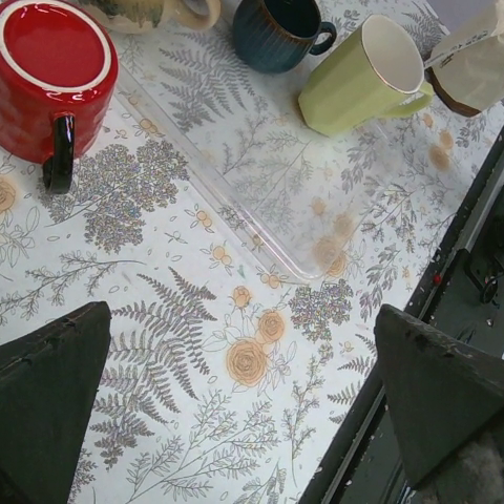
> When passing the red mug seen at [47, 55] over to the dark blue mug seen at [264, 25], does the object travel rightward in the photo?
A: no B: yes
B
> If the gripper always grabs whichever remaining object is closest to the camera, would it grab the dark blue mug seen at [264, 25] later than the red mug seen at [47, 55]?
A: no B: yes
B
> Considering only the dark blue mug seen at [264, 25] and the red mug seen at [47, 55], is the dark blue mug seen at [264, 25] in the background or the foreground?
A: the foreground B: the background
B
> Is the red mug seen at [47, 55] lost if only the left half of the frame is kept?
A: yes B: no
B
